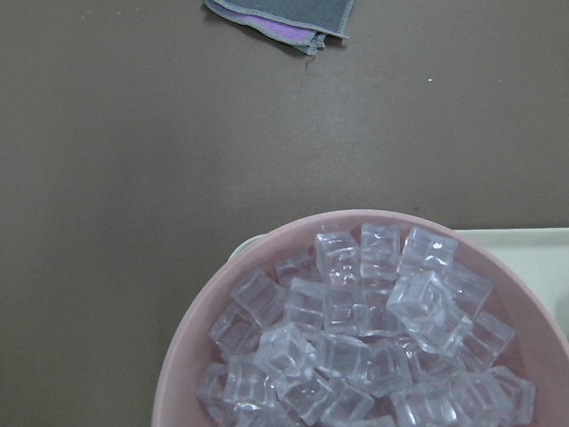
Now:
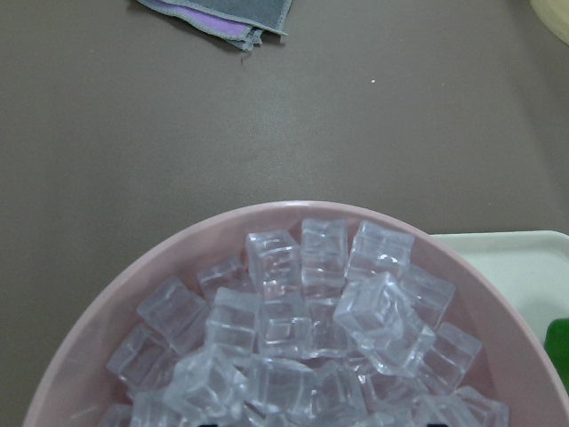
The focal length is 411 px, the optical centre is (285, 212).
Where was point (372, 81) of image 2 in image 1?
[429, 80]
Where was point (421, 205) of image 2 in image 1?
[472, 201]
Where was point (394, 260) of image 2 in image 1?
[439, 260]
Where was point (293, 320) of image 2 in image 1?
[353, 306]
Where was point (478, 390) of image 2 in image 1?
[510, 370]
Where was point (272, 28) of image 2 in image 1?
[334, 32]
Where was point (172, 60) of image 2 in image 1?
[245, 66]
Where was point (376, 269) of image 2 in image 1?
[424, 268]
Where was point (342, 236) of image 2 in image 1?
[395, 238]
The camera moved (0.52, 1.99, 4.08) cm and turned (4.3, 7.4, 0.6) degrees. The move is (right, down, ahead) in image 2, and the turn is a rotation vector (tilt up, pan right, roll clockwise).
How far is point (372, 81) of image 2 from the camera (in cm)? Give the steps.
Same point in image 1: (429, 80)
Lens distortion: small
Corrected for the turn = (429, 80) rotated by (-4.3, -7.4, -0.6) degrees = (368, 116)
Parallax in y = 116 - 81 = 35 px
Pixels from centre = 116 - 212 = -96 px
Depth = (focal length · move down - pixels from centre · move ahead) / parallax = (411 · 1.99 - (-96) · 4.08) / 35 = (817.89 - (-391.68)) / 35 = 1209.57 / 35 = 34.6 cm
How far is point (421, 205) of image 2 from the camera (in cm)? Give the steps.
Same point in image 1: (472, 201)
Lens distortion: small
Corrected for the turn = (472, 201) rotated by (-4.3, -7.4, -0.6) degrees = (411, 230)
Parallax in y = 230 - 205 = 25 px
Pixels from centre = 230 - 212 = 18 px
Depth = (focal length · move down - pixels from centre · move ahead) / parallax = (411 · 1.99 - 18 · 4.08) / 25 = (817.89 - 73.44) / 25 = 744.45 / 25 = 29.8 cm
